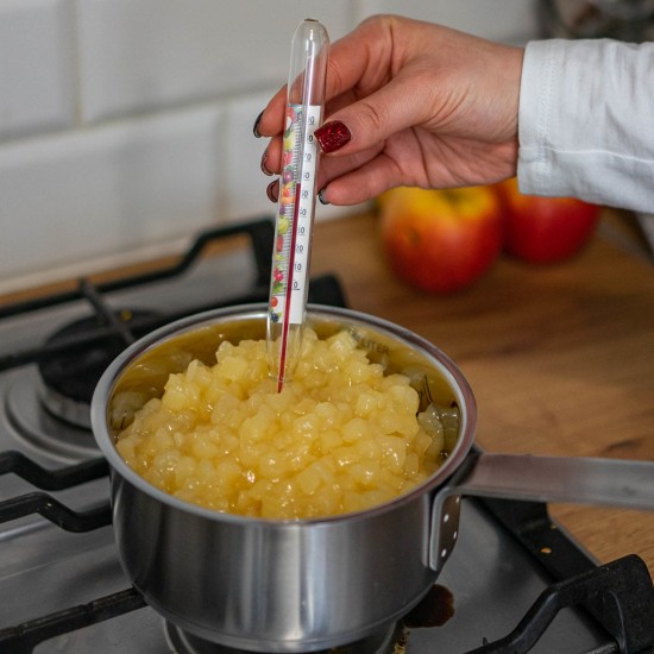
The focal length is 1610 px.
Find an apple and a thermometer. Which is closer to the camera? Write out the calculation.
Apple: at (440, 236), depth ≈ 95.2 cm
Thermometer: at (295, 197), depth ≈ 72.0 cm
Comparison: 72.0 < 95.2
Answer: thermometer
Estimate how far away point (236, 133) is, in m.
1.00
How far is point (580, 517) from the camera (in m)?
0.79
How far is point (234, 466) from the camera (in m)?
0.66
